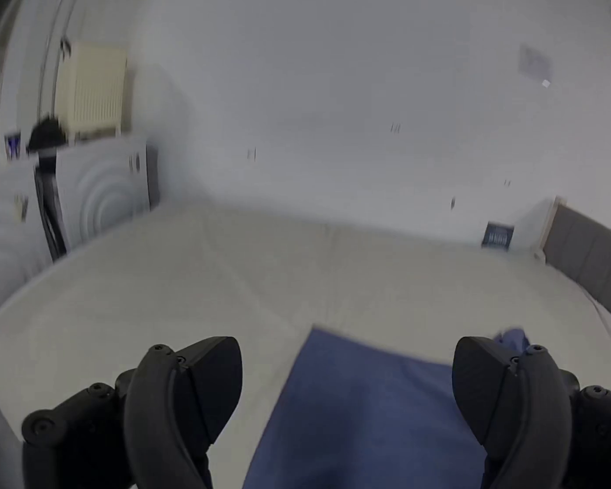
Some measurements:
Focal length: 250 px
The surface at (200, 178) sits 1251 millimetres from the camera.
The camera is separated from the surface at (336, 429) by 329 millimetres.
From where the picture was taken, the surface at (466, 284) is about 707 millimetres away.
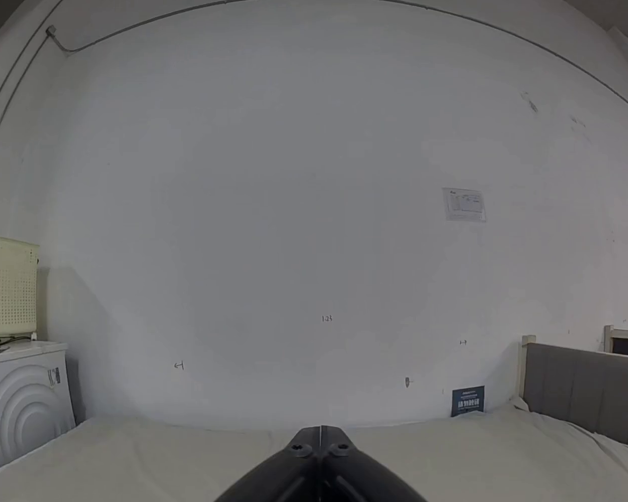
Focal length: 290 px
The surface at (529, 124) sits 1386 millimetres from the camera.
The camera is separated from the surface at (318, 403) by 1049 millimetres.
From where the picture was taken, the surface at (276, 379) is about 1069 millimetres away.
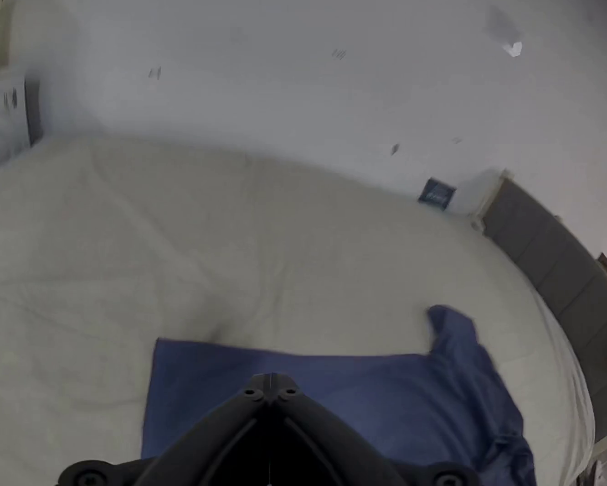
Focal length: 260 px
The surface at (404, 378) sits 346 millimetres from the camera.
The camera is separated from the surface at (328, 157) by 1019 millimetres.
From where the picture was taken, the surface at (87, 234) is about 345 millimetres away.
